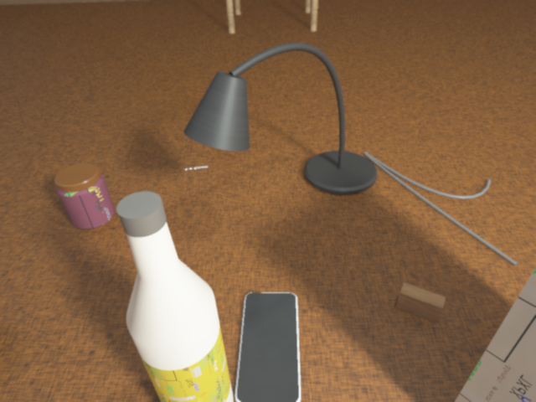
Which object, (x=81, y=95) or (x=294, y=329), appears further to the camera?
(x=81, y=95)

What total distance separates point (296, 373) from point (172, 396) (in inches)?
6.59

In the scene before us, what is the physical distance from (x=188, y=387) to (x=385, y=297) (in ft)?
1.067

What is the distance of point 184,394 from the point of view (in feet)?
1.142

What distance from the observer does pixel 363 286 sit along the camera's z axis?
57.1cm

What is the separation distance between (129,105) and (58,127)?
20.8 cm

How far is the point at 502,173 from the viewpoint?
2.599 ft

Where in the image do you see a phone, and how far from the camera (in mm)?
[269,349], 485 mm

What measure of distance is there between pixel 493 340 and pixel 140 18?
7.344 feet

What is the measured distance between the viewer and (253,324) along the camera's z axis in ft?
1.690

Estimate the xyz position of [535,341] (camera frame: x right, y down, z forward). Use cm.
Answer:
(19.9, 10.5, 28.0)

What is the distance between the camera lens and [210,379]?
35.5 centimetres

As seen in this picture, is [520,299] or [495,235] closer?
[520,299]

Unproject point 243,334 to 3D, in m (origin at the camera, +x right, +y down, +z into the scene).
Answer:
(-0.033, 0.179, 0.503)

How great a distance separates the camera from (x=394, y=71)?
1288 millimetres

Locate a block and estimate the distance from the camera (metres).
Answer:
[420, 302], 0.510 metres

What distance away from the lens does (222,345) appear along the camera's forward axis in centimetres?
36.7

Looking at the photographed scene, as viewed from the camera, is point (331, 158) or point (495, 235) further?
point (331, 158)

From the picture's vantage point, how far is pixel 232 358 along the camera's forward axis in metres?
0.486
